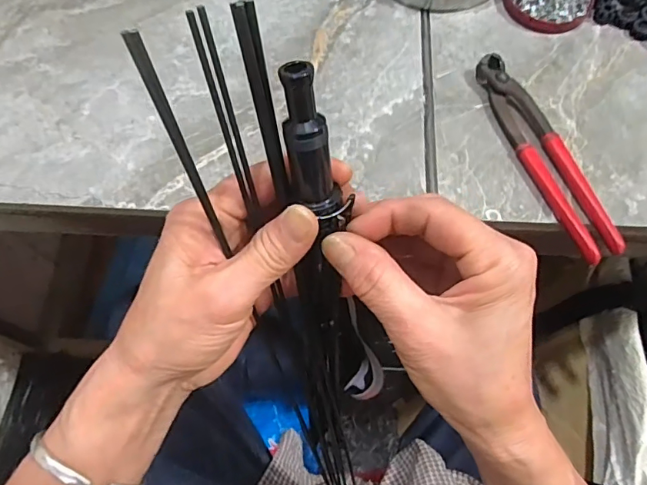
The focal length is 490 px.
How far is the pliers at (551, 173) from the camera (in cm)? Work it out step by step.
Edge pixels: (487, 55), (612, 255)
Actual size across the view ~ 19.6 cm
Size in the image = sqrt((612 - 487)**2 + (255 - 55)**2) = 236 px
Distance = focal length * actual size / size in the image = 490 * 19.6 / 236 = 40.7 cm
